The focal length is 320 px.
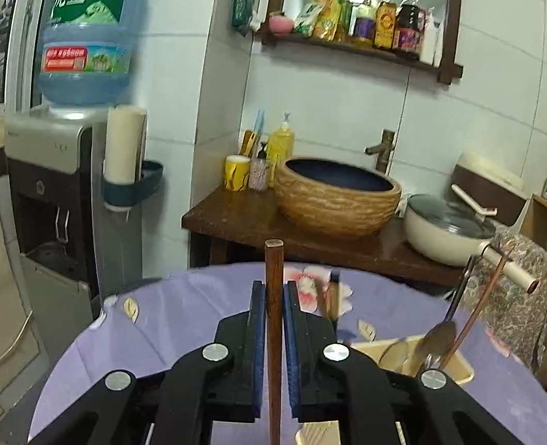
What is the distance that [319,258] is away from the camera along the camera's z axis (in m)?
0.783

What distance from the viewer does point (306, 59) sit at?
1033mm

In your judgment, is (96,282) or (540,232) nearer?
(96,282)

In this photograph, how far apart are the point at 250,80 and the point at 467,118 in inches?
33.20

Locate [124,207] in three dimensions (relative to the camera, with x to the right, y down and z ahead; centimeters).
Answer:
(-34.6, -3.3, 68.0)

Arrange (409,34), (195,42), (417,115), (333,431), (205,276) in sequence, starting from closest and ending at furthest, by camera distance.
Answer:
(333,431)
(205,276)
(195,42)
(409,34)
(417,115)

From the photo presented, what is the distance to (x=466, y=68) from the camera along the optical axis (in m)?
0.922

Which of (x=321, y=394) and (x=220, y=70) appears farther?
(x=220, y=70)

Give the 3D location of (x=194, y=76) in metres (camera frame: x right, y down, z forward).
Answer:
(-0.205, -0.375, 0.743)

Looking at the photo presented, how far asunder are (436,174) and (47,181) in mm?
1266

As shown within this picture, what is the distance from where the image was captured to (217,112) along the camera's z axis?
0.913 meters

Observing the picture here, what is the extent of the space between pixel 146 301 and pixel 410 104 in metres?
1.048

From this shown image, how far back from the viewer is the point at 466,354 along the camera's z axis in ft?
1.457

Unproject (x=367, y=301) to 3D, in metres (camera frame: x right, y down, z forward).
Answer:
(0.182, 0.154, 0.588)

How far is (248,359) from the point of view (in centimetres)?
8.2

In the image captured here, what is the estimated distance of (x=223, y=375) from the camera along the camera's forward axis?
76 millimetres

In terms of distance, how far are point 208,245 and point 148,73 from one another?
0.561 metres

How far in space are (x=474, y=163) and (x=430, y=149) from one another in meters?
0.212

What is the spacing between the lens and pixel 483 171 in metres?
0.854

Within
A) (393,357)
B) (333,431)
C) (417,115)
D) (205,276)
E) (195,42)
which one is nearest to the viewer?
(333,431)

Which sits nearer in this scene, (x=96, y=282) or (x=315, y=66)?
(x=96, y=282)

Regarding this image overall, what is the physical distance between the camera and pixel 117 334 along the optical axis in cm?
40.0

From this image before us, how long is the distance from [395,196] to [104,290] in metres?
0.846
